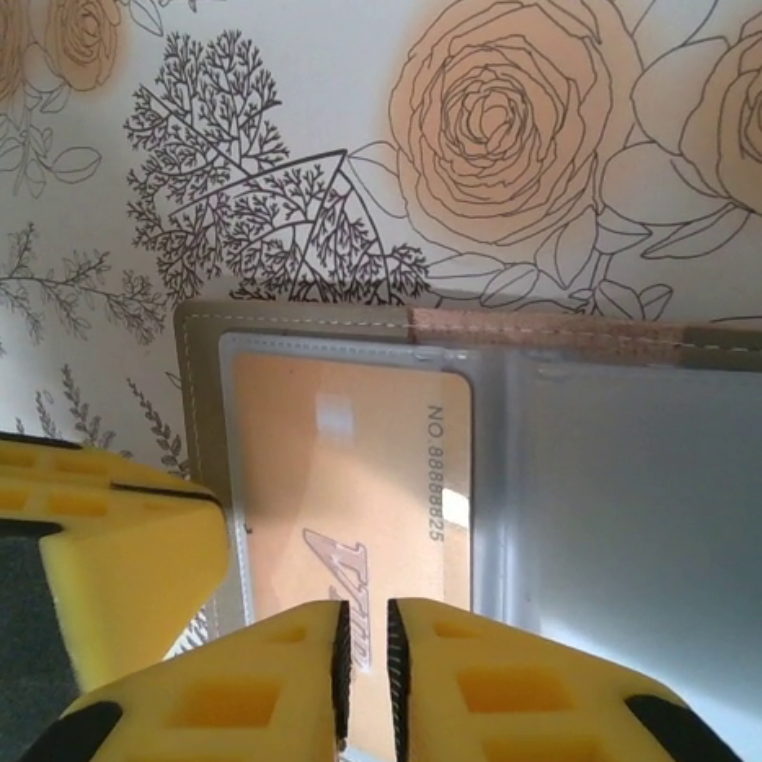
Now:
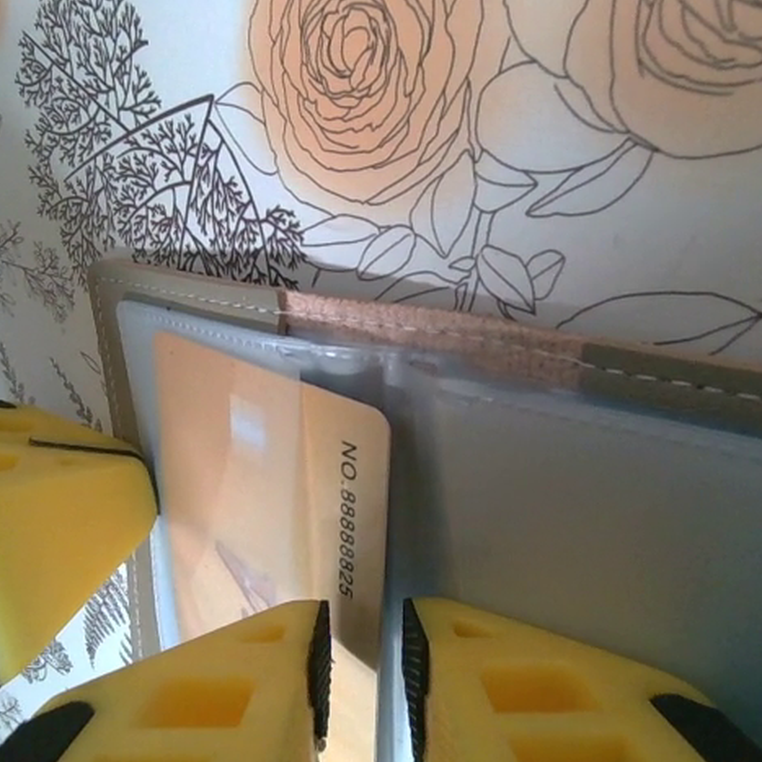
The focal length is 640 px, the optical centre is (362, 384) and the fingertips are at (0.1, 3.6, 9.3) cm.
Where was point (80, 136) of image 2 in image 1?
[194, 177]
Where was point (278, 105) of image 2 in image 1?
[413, 161]
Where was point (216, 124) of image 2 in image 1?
[347, 174]
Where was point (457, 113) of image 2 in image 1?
[584, 177]
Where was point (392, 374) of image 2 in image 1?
[512, 368]
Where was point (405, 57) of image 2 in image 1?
[540, 131]
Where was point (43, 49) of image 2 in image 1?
[161, 101]
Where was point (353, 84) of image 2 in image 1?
[489, 149]
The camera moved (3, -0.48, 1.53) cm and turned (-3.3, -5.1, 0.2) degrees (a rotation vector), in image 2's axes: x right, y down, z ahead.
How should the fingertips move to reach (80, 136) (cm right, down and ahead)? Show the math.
Match in image 1: (194, 177)
Lens distortion: small
Without the rotation = (194, 177) rotated by (3.3, 5.1, -0.2) degrees = (250, 140)
Disparity in x = 250 - 80 = 170 px
Pixels from centre = 250 - 362 = -112 px
Depth = (focal length · move right - pixels from centre · move ahead) / disparity = (640 · 3 - (-112) · 1.53) / 170 = (1920 - (-171.36)) / 170 = 2091.36 / 170 = 12.3 cm
Right of the camera = (x - centre x) · depth / focal length = (80 - 362) · 12.3 / 640 = -5.4 cm
Down from the camera = (y - centre y) · depth / focal length = (136 - 384) · 12.3 / 640 = -4.8 cm
From the fingertips = (right, down, depth) - fingertips = (-5.4, -4.8, 12.3) - (0.1, 3.6, 9.3) = (-5.5, -8.4, 3.0) cm
Between the fingers? no
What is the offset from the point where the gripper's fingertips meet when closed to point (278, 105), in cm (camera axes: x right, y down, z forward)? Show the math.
Match in image 1: (413, 161)
Lens distortion: small
Without the rotation = (413, 161) rotated by (3.3, 5.1, -0.2) degrees = (472, 116)
Disparity in x = 472 - 278 = 194 px
Pixels from centre = 472 - 362 = 110 px
Depth = (focal length · move right - pixels from centre · move ahead) / disparity = (640 · 3 - 110 · 1.53) / 194 = (1920 - 168.3) / 194 = 1751.7 / 194 = 9.0 cm
Right of the camera = (x - centre x) · depth / focal length = (278 - 362) · 9.0 / 640 = -1.2 cm
Down from the camera = (y - centre y) · depth / focal length = (105 - 384) · 9.0 / 640 = -3.9 cm
From the fingertips = (right, down, depth) - fingertips = (-1.2, -3.9, 9.0) - (0.1, 3.6, 9.3) = (-1.3, -7.5, -0.3) cm
Between the fingers? no
